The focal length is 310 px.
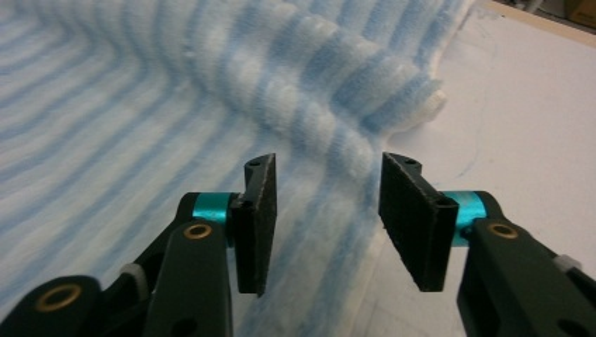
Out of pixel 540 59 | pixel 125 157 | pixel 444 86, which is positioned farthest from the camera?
pixel 540 59

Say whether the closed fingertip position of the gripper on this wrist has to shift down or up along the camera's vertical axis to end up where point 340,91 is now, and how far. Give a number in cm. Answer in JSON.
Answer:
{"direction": "up", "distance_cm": 4.4}

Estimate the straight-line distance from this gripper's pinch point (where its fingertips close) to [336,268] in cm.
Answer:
3.3

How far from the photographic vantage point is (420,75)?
141 millimetres

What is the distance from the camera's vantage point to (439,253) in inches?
2.75

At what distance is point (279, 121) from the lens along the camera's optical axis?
0.476 ft

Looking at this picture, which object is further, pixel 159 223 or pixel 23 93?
pixel 23 93

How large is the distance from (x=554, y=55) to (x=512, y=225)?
226 mm

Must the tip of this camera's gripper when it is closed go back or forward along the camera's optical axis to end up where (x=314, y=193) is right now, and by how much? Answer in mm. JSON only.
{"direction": "forward", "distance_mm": 21}

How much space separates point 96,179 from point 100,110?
0.040 metres

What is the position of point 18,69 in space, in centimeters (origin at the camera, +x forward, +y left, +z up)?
(15.6, 14.3, 5.1)

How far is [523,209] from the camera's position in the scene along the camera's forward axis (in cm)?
14.1

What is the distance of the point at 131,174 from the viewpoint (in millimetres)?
129

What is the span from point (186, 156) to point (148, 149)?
0.69 inches

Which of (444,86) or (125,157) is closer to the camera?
(125,157)

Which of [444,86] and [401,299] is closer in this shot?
[401,299]

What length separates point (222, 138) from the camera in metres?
0.145

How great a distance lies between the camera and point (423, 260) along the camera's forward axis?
72mm

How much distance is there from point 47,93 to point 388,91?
166 millimetres

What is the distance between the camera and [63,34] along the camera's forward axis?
0.173m

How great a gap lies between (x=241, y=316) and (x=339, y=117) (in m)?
0.096

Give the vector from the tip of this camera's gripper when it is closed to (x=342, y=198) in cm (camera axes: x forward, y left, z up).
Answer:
(2.1, -1.1, -0.7)

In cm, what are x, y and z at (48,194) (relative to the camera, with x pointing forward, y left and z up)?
(12.0, 9.9, -1.0)

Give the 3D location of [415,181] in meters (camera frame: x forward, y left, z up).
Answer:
(0.077, -0.030, -0.003)

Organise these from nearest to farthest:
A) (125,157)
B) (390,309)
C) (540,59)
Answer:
1. (390,309)
2. (125,157)
3. (540,59)

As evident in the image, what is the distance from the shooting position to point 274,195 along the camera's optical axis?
9.7cm

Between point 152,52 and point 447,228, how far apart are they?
15.8cm
